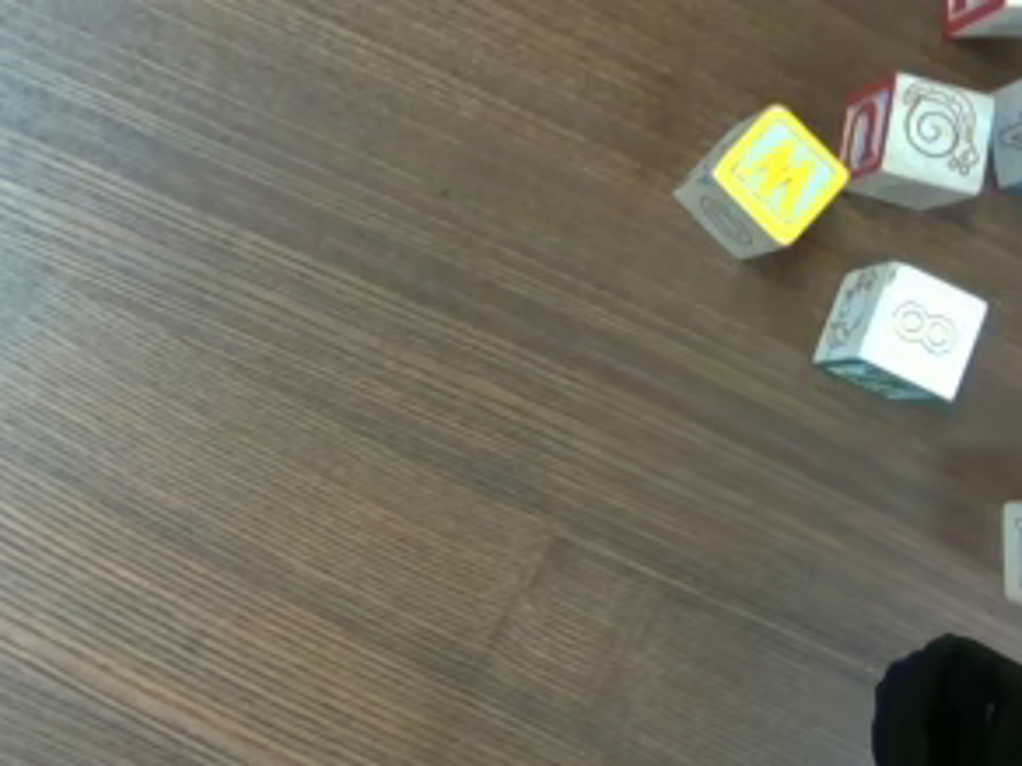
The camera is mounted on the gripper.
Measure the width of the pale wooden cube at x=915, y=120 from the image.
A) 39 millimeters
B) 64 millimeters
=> A
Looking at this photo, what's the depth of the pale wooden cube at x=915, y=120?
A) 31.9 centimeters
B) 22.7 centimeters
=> A
